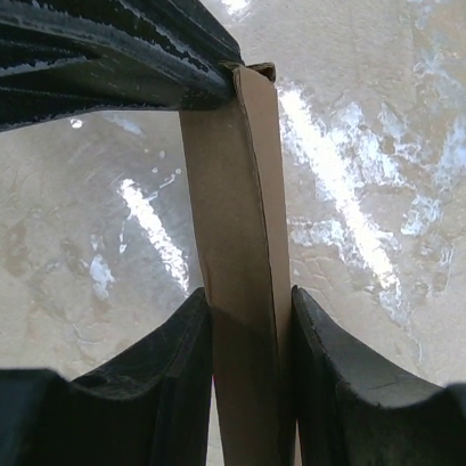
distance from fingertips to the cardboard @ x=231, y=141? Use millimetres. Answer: roughly 58mm
